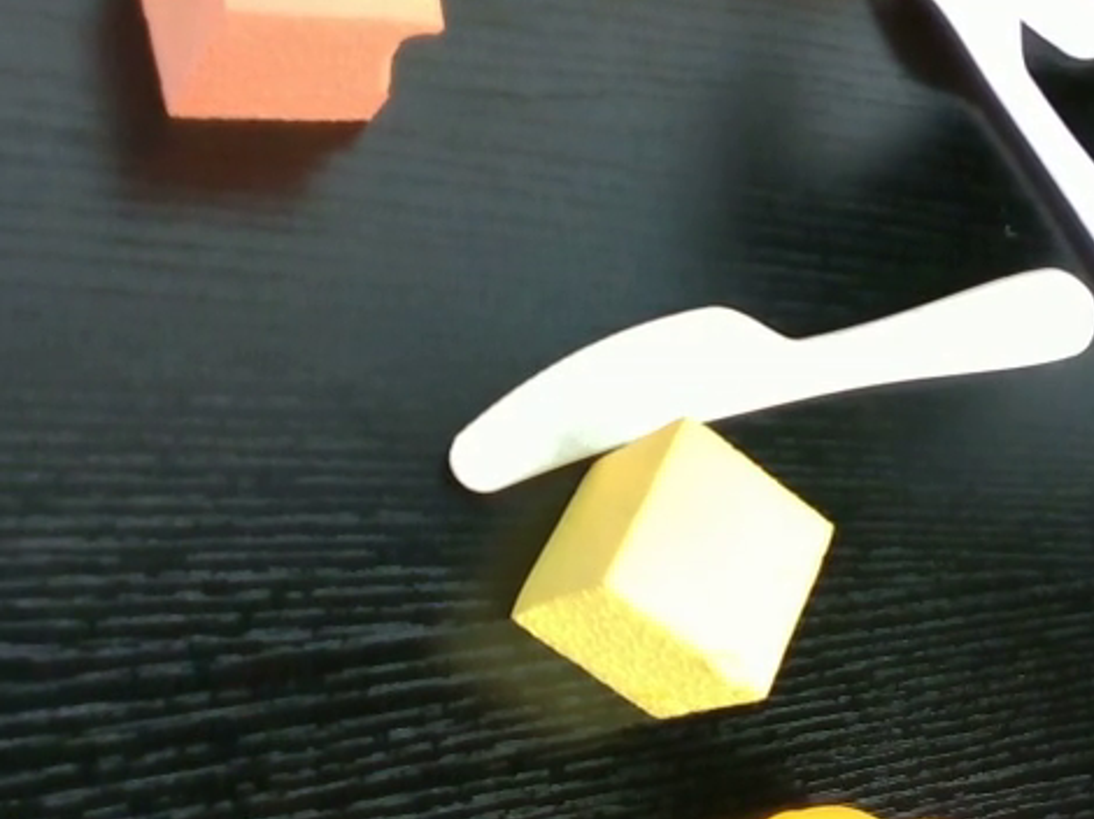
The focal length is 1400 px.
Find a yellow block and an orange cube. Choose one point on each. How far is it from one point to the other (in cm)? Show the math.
Yellow block: pixel (676, 573), depth ≈ 22.4 cm
Orange cube: pixel (282, 3), depth ≈ 22.6 cm
Offset across the image ≈ 11.1 cm
Depth offset = 22.6 - 22.4 = 0.2 cm
Total distance = √(offset across the image² + depth offset²) = √(11.1² + 0.2²) = 11.1 cm
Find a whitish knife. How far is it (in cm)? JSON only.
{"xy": [711, 364], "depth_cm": 28.1}
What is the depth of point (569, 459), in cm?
25.9
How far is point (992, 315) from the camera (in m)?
0.333
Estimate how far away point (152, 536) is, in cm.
22.0
